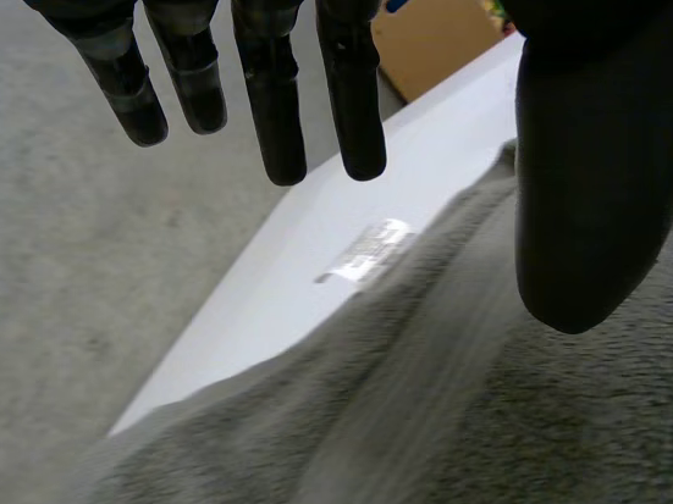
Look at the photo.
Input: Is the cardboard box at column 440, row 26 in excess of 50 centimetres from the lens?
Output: Yes
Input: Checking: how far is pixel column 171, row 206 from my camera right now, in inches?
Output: 27.5 inches
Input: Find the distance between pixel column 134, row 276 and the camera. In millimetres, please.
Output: 623 millimetres
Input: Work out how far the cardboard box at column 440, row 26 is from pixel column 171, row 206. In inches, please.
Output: 30.9 inches
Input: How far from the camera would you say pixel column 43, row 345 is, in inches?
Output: 20.6 inches
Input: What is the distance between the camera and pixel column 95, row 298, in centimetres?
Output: 58.0 centimetres
